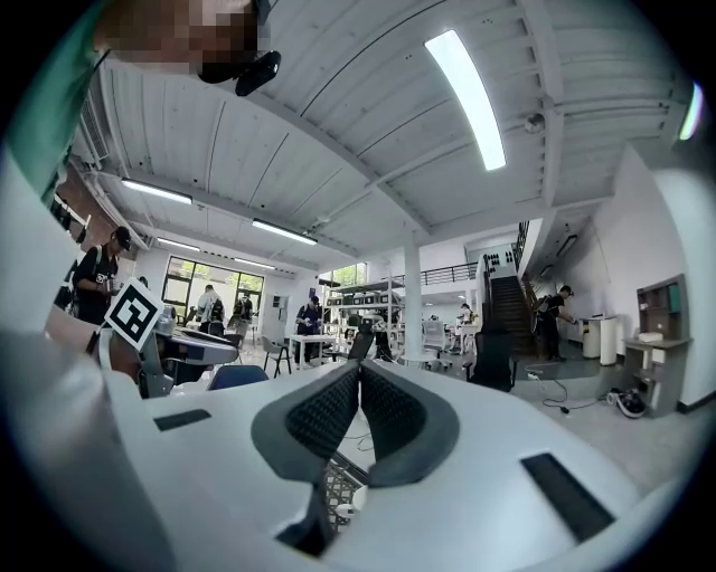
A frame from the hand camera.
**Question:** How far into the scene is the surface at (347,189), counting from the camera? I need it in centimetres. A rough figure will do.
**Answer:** It's about 218 centimetres away.

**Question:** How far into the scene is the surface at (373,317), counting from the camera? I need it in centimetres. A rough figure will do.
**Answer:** It's about 312 centimetres away.

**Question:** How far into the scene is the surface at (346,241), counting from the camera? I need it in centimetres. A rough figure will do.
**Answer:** It's about 383 centimetres away.

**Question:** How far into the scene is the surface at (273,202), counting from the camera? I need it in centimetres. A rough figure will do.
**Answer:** It's about 244 centimetres away.

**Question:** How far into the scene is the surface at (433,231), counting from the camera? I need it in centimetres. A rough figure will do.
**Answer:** It's about 298 centimetres away.

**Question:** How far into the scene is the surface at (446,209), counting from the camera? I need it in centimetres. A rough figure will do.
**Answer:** It's about 244 centimetres away.

